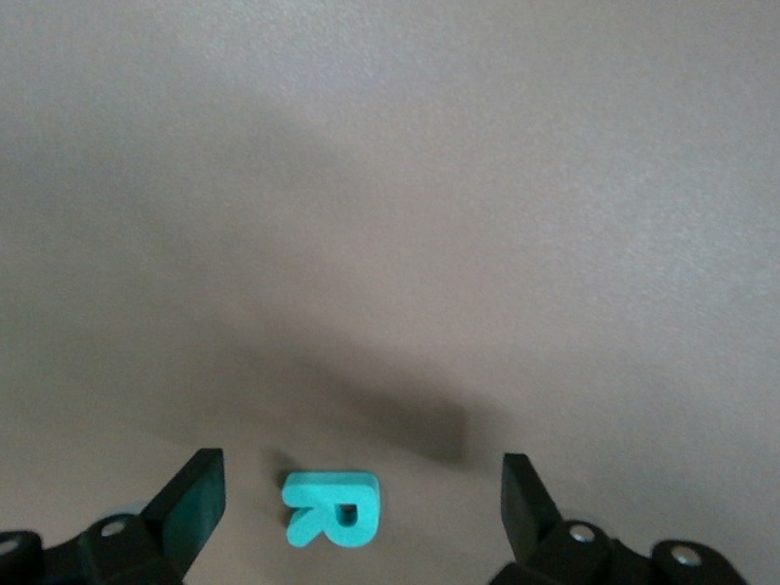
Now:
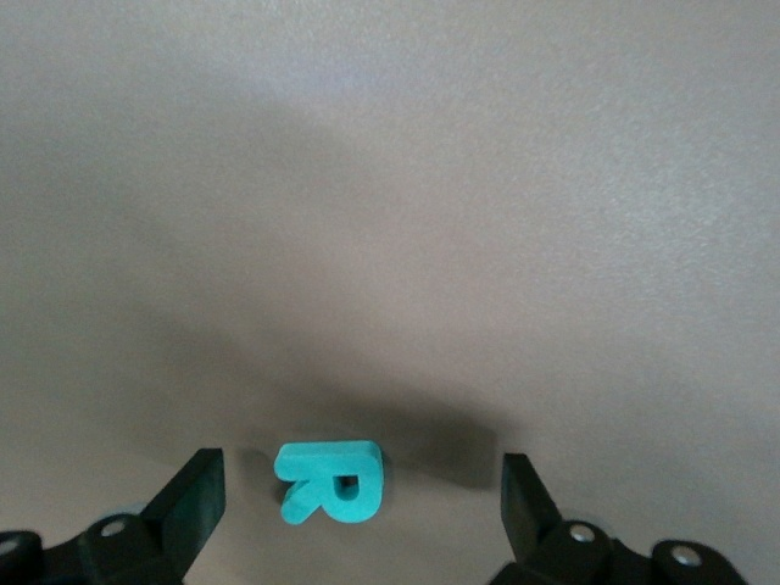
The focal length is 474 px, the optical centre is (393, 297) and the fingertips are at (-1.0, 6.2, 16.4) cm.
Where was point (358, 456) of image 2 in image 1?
[358, 487]
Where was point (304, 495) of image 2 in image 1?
[307, 520]
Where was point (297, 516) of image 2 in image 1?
[301, 539]
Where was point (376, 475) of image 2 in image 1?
[374, 504]
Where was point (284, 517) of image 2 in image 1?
[289, 540]
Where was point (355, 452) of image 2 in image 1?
[354, 484]
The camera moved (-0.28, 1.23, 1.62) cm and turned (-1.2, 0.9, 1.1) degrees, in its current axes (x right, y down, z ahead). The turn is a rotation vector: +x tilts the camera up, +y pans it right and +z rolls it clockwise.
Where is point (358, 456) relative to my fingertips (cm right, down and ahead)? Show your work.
In image 1: (358, 487)
Lens distortion: small
Without the rotation = (358, 487) rotated by (1.2, -0.9, -1.1) degrees = (354, 476)
Disparity in y = 476 - 456 = 20 px
Pixels from centre = 476 - 297 = 179 px
Depth = (focal length × move down - pixels from centre × move ahead) / disparity = (474 × 1.23 - 179 × 1.62) / 20 = (583.02 - 289.98) / 20 = 293.04 / 20 = 14.7 cm
Right of the camera = (x - centre x) × depth / focal length = (358 - 393) × 14.7 / 474 = -1.1 cm
Down from the camera = (y - centre y) × depth / focal length = (456 - 297) × 14.7 / 474 = 4.9 cm
From the fingertips = (right, down, depth) - fingertips = (-1.1, 4.9, 14.7) - (-1.0, 6.2, 16.4) = (-0.1, -1.3, -1.7) cm
Is that point where the fingertips would close? maybe
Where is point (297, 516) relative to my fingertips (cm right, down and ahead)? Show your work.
In image 1: (301, 539)
Lens distortion: small
Without the rotation = (301, 539) rotated by (1.2, -0.9, -1.1) degrees = (299, 529)
Disparity in y = 529 - 516 = 13 px
Pixels from centre = 529 - 297 = 232 px
Depth = (focal length × move down - pixels from centre × move ahead) / disparity = (474 × 1.23 - 232 × 1.62) / 13 = (583.02 - 375.84) / 13 = 207.18 / 13 = 15.9 cm
Right of the camera = (x - centre x) × depth / focal length = (297 - 393) × 15.9 / 474 = -3.2 cm
Down from the camera = (y - centre y) × depth / focal length = (516 - 297) × 15.9 / 474 = 7.3 cm
From the fingertips = (right, down, depth) - fingertips = (-3.2, 7.3, 15.9) - (-1.0, 6.2, 16.4) = (-2.2, 1.1, -0.5) cm
Is that point where the fingertips would close? maybe
